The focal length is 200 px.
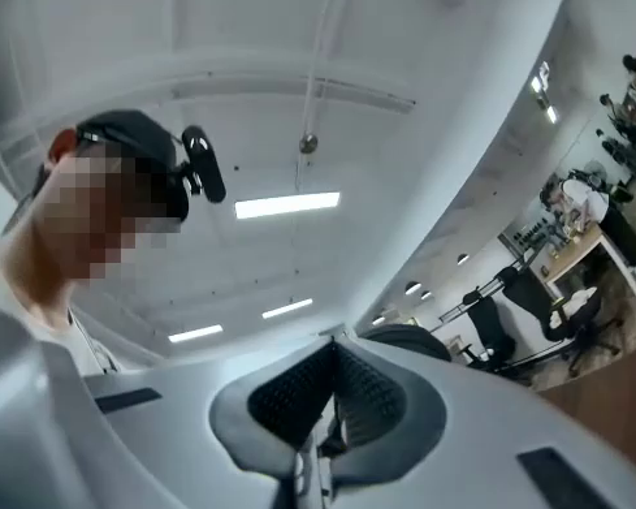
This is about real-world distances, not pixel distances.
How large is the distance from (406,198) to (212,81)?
284.6 cm

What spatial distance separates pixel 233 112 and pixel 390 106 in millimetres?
1934

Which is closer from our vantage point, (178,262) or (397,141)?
(397,141)

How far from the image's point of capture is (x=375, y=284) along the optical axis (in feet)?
13.299

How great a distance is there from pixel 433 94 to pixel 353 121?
3.684 ft

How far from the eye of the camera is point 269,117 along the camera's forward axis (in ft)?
6.306

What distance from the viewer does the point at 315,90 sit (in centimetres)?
172.3

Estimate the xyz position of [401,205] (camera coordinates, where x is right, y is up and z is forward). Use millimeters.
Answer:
(1304, 774, 2855)

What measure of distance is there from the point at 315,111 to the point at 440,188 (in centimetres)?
184.3

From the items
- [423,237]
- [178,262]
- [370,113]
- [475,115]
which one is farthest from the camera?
[178,262]

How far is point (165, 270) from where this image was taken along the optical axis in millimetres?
3228

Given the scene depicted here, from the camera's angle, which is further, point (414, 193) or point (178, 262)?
point (178, 262)

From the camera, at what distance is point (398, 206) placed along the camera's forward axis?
9.539 feet

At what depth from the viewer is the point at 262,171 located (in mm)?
2484

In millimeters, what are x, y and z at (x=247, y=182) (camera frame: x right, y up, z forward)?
(-984, 974, 2564)

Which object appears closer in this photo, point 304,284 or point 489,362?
point 489,362

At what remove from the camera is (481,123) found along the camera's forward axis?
1409mm

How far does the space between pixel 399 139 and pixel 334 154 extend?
1.013 metres

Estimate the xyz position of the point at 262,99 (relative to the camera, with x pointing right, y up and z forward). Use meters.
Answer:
(-0.622, 1.602, 1.695)

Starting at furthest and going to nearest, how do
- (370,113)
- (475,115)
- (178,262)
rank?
(178,262) > (370,113) > (475,115)

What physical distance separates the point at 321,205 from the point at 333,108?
48.14 inches

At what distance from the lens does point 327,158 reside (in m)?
2.636

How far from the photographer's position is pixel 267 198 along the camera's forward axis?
197.0cm
